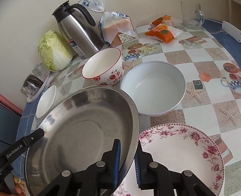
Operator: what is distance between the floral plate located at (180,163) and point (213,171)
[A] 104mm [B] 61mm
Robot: [B] 61mm
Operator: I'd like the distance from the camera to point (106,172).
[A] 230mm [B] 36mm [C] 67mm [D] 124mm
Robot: [C] 67mm
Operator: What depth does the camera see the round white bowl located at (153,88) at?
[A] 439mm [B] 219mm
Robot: [B] 219mm
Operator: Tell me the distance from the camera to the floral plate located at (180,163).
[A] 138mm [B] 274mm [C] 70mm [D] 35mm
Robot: [A] 138mm
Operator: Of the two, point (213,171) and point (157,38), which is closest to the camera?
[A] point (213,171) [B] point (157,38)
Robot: [A] point (213,171)
